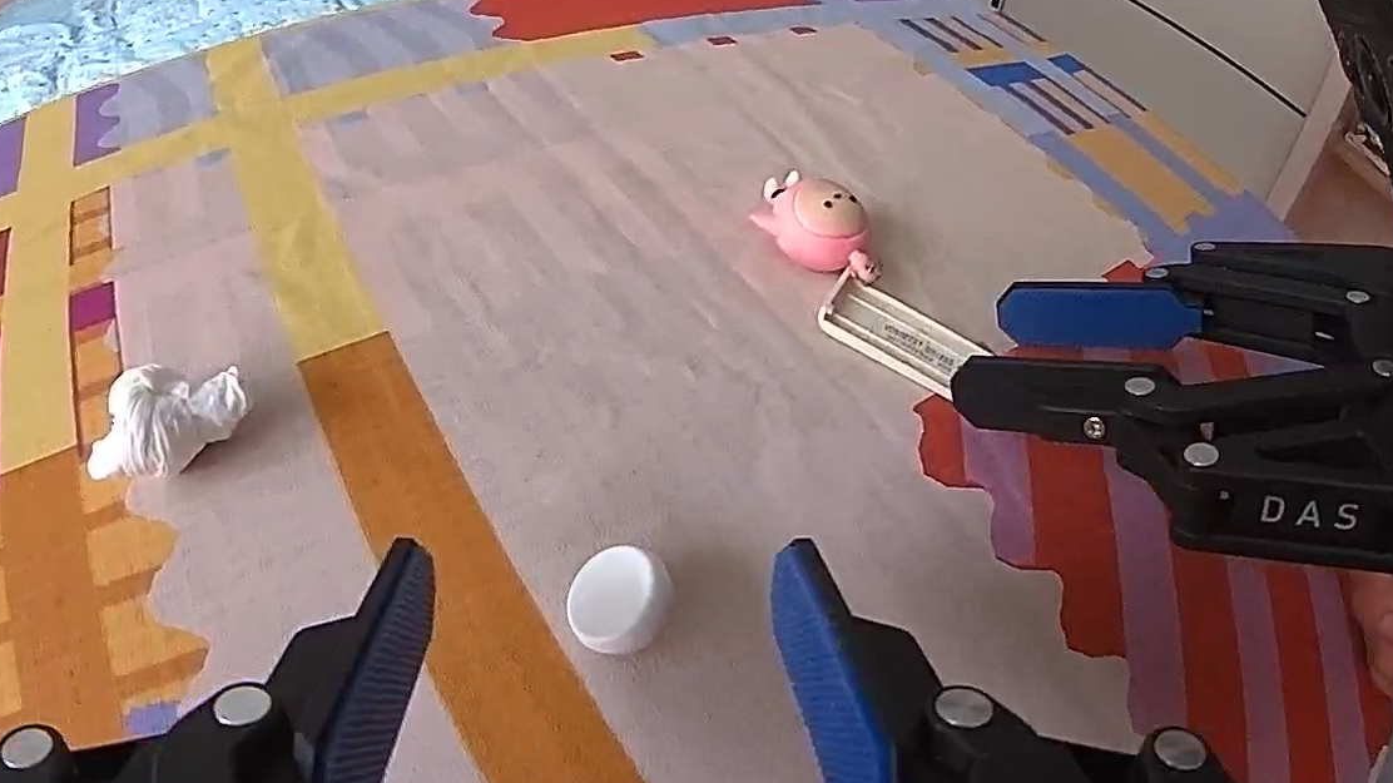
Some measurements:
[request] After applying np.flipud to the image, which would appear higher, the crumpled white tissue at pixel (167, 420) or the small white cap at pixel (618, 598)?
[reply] the small white cap
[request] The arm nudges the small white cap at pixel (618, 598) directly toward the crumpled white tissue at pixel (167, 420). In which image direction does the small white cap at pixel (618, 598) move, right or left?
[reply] left
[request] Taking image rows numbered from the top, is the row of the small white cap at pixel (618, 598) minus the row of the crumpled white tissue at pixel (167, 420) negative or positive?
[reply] positive
